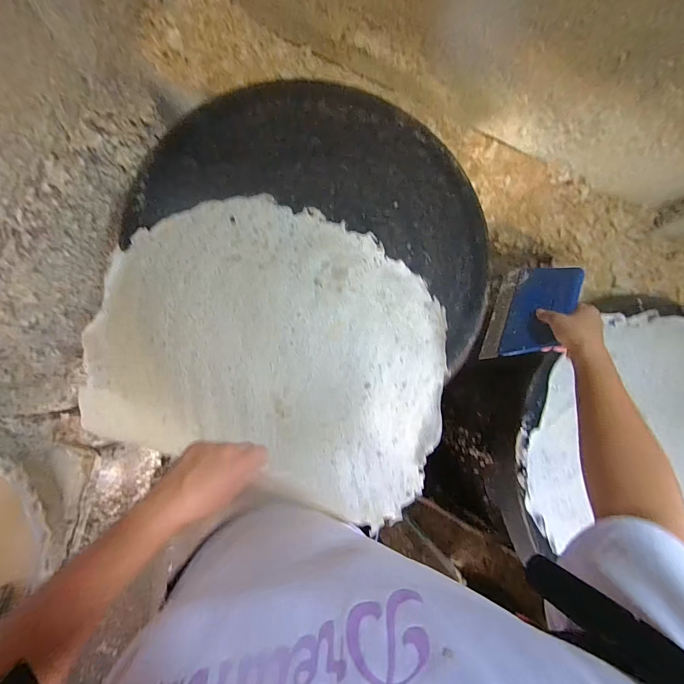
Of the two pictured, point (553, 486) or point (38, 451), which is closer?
point (553, 486)

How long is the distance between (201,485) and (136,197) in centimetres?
46.8

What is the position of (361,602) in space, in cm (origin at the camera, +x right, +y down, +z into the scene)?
(1.3, 17.2, 21.8)

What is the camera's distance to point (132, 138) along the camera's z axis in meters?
0.746

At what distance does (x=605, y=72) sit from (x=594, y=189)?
26.6cm

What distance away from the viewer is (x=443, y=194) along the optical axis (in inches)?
23.89

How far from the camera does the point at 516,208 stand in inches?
29.94

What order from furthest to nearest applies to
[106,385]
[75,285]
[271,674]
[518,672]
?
[75,285] → [106,385] → [271,674] → [518,672]

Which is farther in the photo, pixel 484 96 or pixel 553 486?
pixel 484 96

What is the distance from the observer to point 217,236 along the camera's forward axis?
1.772 feet

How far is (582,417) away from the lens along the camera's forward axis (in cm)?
39.9

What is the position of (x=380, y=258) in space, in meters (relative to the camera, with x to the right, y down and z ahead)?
(0.067, -0.142, 0.569)

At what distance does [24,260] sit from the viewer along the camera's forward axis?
2.039 feet

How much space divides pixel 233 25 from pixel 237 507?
889mm

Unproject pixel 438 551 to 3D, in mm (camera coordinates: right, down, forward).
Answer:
(212, 459, 728)

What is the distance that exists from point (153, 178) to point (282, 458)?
0.499 m

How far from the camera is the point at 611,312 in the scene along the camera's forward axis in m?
0.626

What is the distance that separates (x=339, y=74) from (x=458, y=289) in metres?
0.562

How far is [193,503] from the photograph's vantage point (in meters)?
0.329

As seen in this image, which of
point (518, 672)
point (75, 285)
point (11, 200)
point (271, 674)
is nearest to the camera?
point (518, 672)

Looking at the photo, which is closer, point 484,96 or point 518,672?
point 518,672

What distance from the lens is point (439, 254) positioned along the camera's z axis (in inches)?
23.16

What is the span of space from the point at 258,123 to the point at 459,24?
0.392 m
